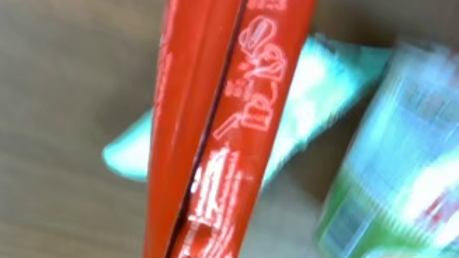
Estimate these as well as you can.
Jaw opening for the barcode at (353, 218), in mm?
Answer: 17mm
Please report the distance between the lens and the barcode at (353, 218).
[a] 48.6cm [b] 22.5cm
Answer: [b] 22.5cm
